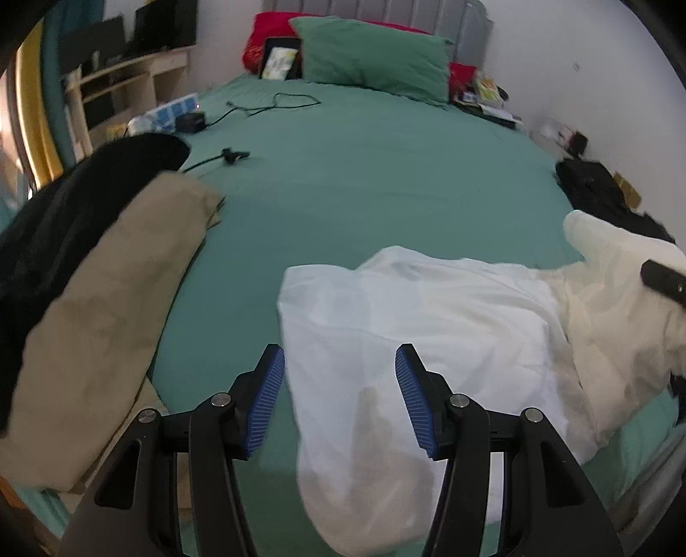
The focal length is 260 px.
### What is the distance between the camera and the point at (x=507, y=234)?
(A) 32 cm
(B) 18 cm
A

### What is the distance between the camera and the point at (x=261, y=402)?
(A) 8 cm
(B) 13 cm
A

### What is the distance between the camera and the point at (x=431, y=136)?
(A) 118 cm
(B) 54 cm
B

### What is the distance between the camera and the point at (x=166, y=299)?
(A) 9 cm
(B) 5 cm
(C) 18 cm
C

### What is the distance between the camera and the point at (x=406, y=190)?
(A) 34 cm
(B) 60 cm
A

### What is the distance between the camera and the point at (x=247, y=480)?
(A) 12 cm
(B) 5 cm
A

